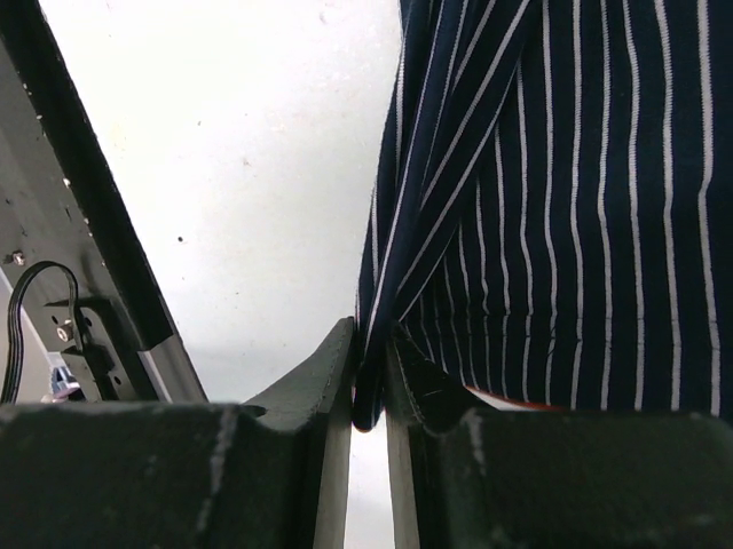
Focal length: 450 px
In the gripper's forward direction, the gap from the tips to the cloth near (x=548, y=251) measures 0.9 centimetres.
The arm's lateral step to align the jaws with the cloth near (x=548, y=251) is 5.4 centimetres right.
